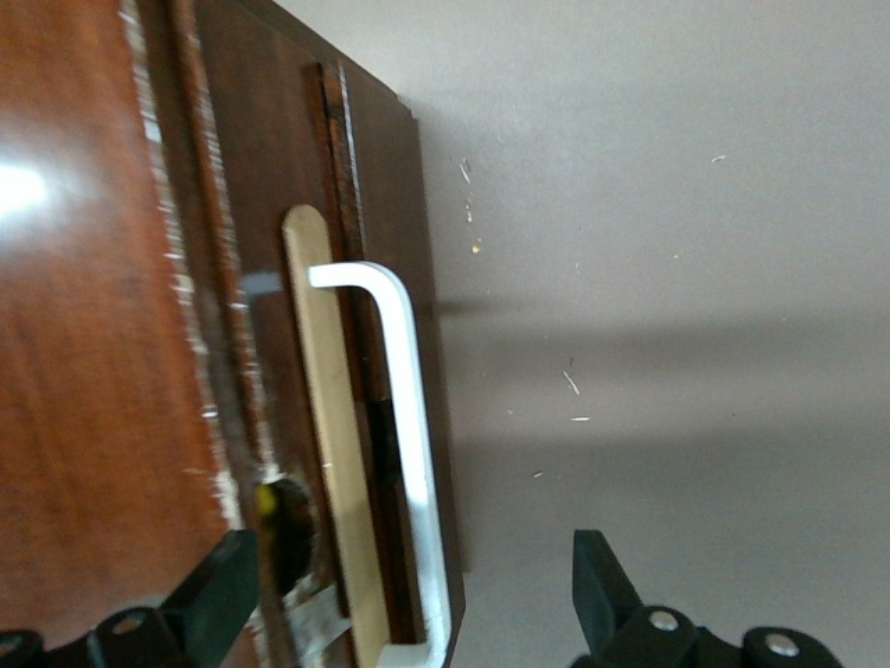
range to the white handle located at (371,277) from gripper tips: 3.4 inches
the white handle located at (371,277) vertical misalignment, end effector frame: 3.2 inches up
